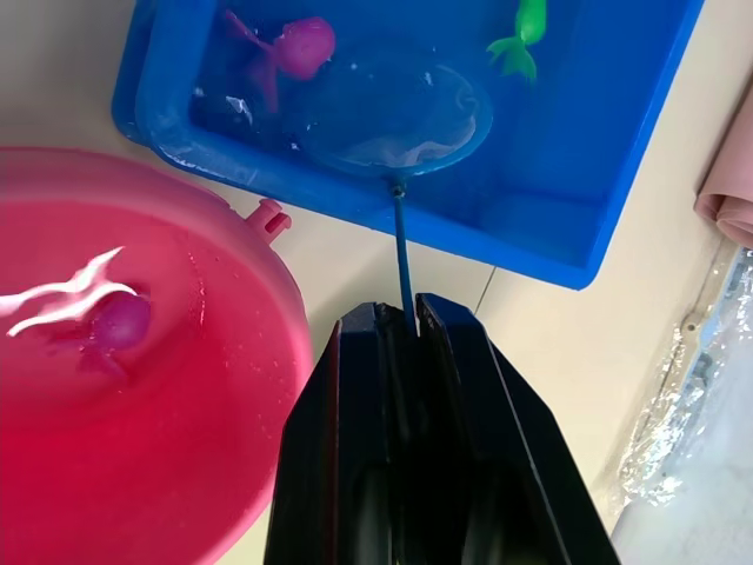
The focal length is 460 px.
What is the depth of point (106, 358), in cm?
17.2
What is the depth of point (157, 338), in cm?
17.9
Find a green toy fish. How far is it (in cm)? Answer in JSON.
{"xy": [515, 52], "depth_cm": 23.1}
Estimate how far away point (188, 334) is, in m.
0.180
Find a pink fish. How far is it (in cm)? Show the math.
Pixel: (304, 46)
Opposite edges: (262, 56), (331, 27)
Size in the image = √((331 − 262)² + (56 − 27)²) = 75 px
Real size ≈ 2.8 cm
Distance = focal length × real size ÷ size in the image = 460 × 2.8 ÷ 75 = 17.2 cm
